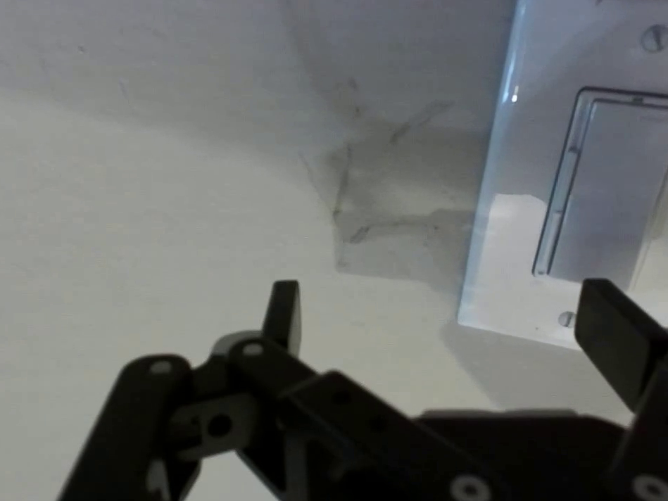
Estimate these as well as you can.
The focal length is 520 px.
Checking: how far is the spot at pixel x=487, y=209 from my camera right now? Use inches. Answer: The spot at pixel x=487, y=209 sits about 7.1 inches away.
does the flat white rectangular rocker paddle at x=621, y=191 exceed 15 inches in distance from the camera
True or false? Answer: False.
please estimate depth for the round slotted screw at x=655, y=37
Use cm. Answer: The round slotted screw at x=655, y=37 sits about 14.5 centimetres away.
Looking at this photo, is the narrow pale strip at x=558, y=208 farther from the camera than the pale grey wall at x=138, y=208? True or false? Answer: False.
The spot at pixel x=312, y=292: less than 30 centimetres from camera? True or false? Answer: True.
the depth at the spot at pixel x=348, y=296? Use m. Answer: Roughly 0.218 metres.
